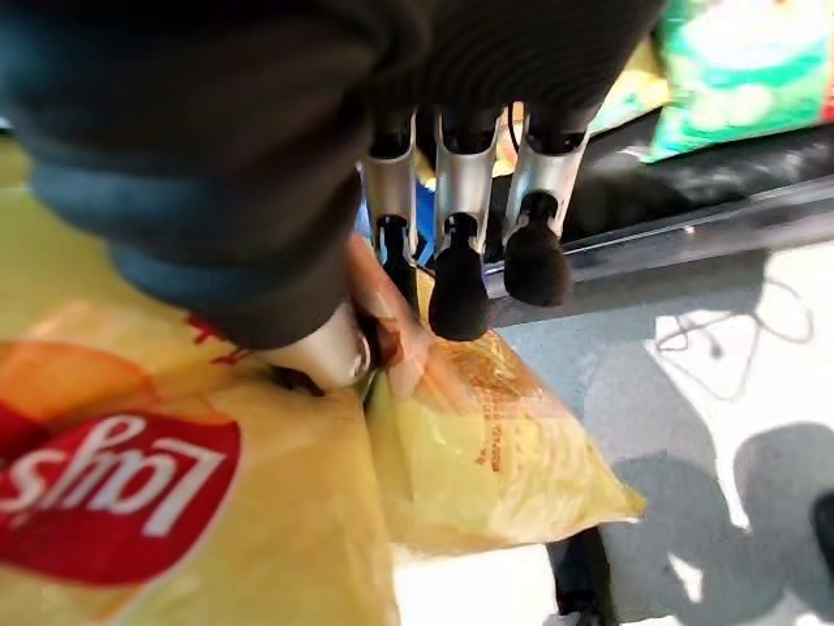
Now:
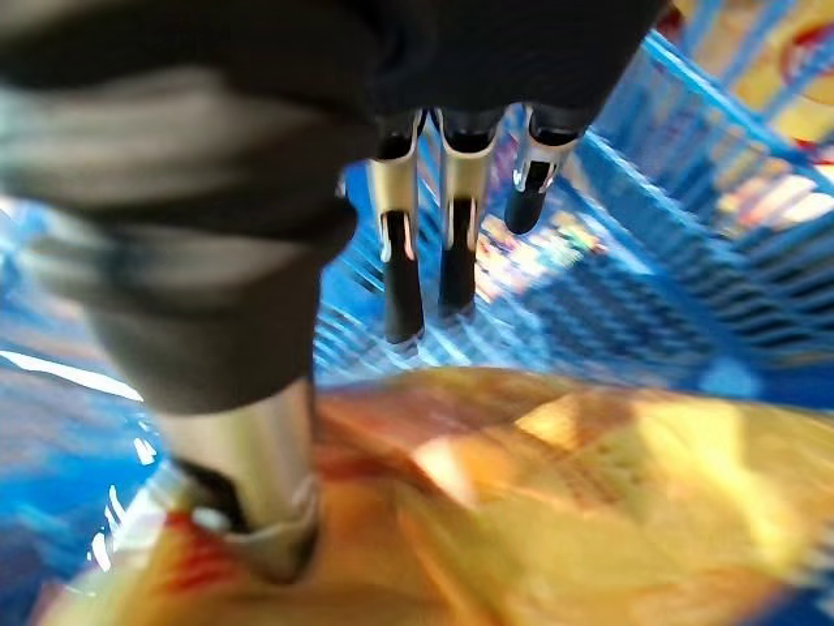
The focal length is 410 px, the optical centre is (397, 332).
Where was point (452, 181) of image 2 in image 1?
moved
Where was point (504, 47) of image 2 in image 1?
on the gripper
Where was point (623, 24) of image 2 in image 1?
on the gripper
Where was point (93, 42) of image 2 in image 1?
on the gripper
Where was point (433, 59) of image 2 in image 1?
on the gripper
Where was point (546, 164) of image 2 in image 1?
moved
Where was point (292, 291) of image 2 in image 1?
on the gripper
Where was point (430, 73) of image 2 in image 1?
on the gripper
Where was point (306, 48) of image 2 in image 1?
on the gripper
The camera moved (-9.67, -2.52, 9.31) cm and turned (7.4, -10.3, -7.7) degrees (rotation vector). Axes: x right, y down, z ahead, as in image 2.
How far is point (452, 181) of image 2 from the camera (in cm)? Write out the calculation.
Match in image 1: it moved, so can't triangulate
Estimated depth ≈ 13.4 cm
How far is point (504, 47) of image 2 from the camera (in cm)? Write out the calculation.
Match in image 1: it moves with the camera, so can't triangulate
Estimated depth ≈ 6.0 cm
